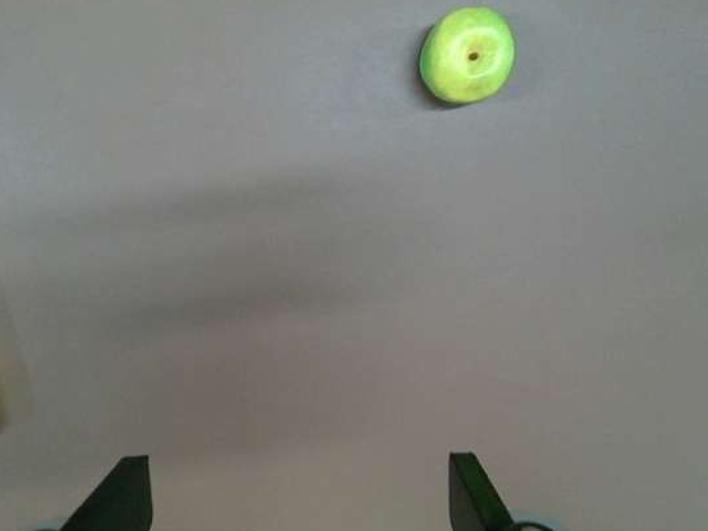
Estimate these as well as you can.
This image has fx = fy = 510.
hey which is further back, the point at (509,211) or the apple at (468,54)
The point at (509,211)
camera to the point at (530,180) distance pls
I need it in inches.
21.0 in
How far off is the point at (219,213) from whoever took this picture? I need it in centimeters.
52.8 cm
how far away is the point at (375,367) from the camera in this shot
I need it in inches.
22.9 in
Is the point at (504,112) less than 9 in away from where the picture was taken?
Nope
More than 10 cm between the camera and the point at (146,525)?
Yep
